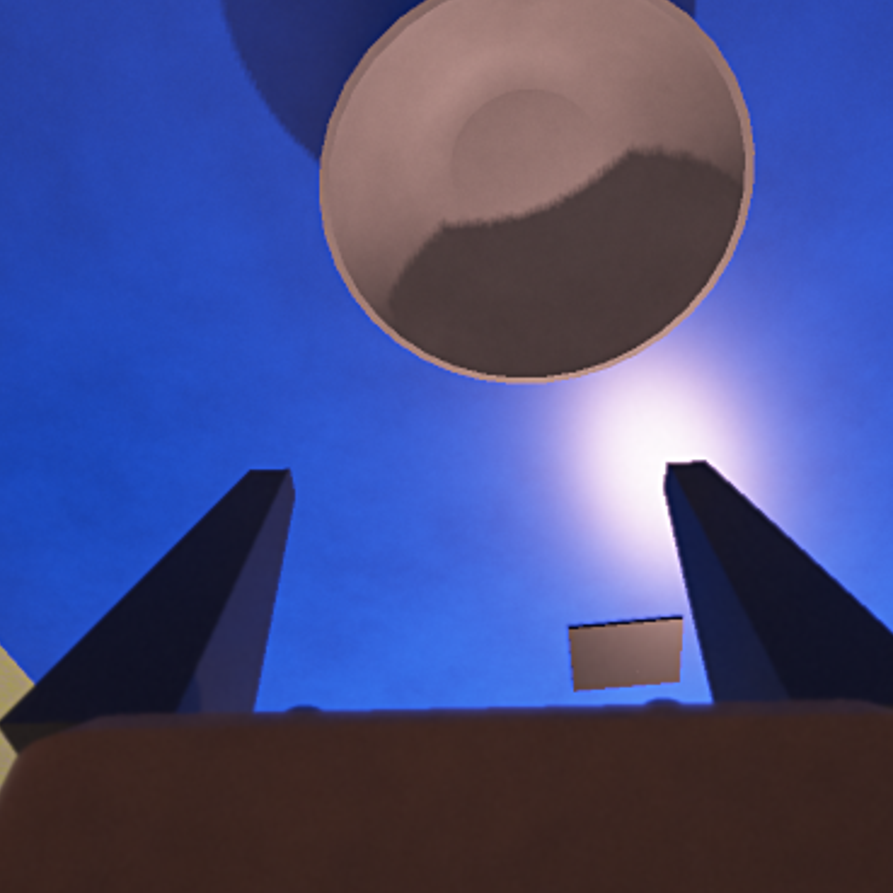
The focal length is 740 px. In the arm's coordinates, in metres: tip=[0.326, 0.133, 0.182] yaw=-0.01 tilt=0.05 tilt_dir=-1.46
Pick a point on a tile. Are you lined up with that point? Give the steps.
Tile: at (625, 654)
Going straight down, the gripper lands at: (468, 137)
Gap right in the picture ≈ 0.096 m
Gap up in the picture ≈ -0.343 m
Picture right, in the arm's axes = (cos(yaw), sin(yaw)) = (cos(-0.01), sin(-0.01)) = (1.000, -0.010)
Picture up, in the arm's axes = (-sin(yaw), cos(yaw)) = (0.010, 1.000)
Move = gap right × picture right + gap up × picture up = 0.096 × (1.000, -0.010) + (-0.343) × (0.010, 1.000) = (0.093, -0.344) m
Goal = tip + move = (0.326, 0.133) + (0.093, -0.344) = (0.419, -0.211) m
Distance to move = √(0.093² + (-0.344)²) = 0.356 m
Lined up (within 0.02 m)? 0.356 ≥ 0.02, so no
